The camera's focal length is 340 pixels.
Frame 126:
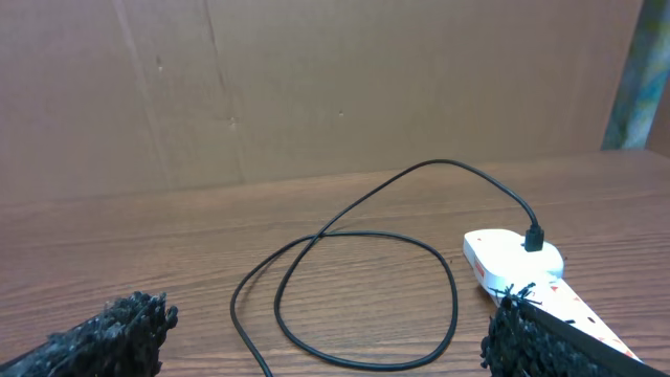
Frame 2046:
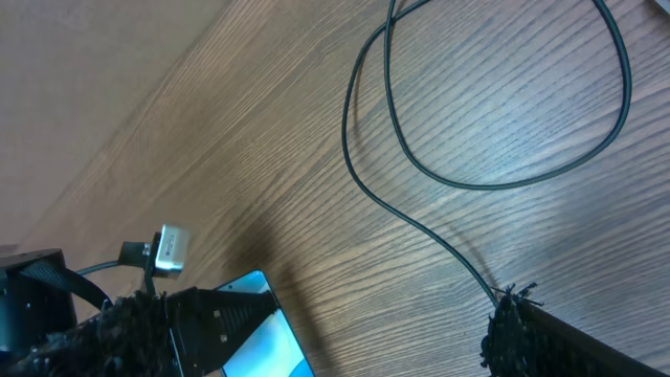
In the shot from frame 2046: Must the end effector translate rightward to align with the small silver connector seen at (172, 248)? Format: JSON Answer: {"answer": false}
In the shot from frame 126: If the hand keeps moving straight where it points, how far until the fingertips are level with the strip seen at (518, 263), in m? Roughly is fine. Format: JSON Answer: {"answer_m": 0.17}
